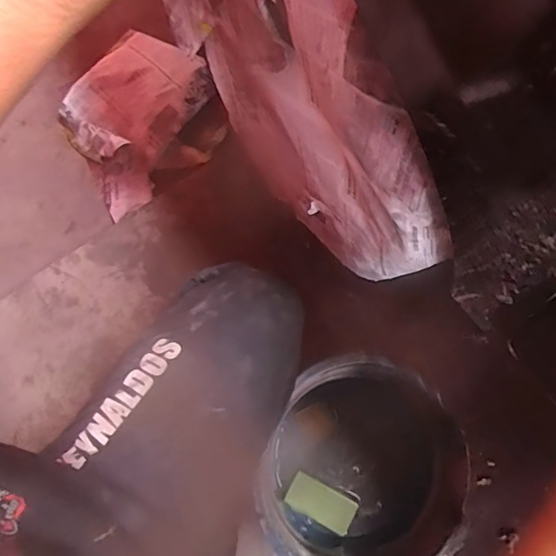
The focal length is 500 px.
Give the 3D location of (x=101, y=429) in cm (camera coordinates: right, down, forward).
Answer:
(-17.2, 14.7, 48.9)

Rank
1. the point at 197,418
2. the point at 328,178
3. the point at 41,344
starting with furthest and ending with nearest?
the point at 41,344
the point at 328,178
the point at 197,418

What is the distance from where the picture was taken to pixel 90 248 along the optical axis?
0.88 meters

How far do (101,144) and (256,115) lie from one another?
33.0 cm

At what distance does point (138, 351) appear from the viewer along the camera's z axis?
531mm

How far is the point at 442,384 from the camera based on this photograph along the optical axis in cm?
91.7

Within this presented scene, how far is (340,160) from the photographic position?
1.969ft

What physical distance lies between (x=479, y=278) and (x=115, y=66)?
821 mm

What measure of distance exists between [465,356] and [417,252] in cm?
39.6

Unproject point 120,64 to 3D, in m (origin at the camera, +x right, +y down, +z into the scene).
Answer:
(-0.307, -0.415, 0.979)

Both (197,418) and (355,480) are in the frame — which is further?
(355,480)

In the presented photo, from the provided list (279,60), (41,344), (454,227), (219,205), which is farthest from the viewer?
(219,205)

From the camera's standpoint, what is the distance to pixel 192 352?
1.719 feet

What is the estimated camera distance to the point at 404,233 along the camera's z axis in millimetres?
553

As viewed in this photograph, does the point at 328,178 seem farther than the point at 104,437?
Yes

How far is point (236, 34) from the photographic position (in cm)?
62.2

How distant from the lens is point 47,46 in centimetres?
17.2

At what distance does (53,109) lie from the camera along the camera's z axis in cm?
96.8

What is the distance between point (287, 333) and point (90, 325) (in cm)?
41.1

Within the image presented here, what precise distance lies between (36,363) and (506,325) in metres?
0.78

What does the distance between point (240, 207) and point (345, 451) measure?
45.4 centimetres

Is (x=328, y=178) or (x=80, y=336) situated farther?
(x=80, y=336)

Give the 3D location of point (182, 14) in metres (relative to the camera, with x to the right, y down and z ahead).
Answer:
(-0.134, -0.369, 0.705)
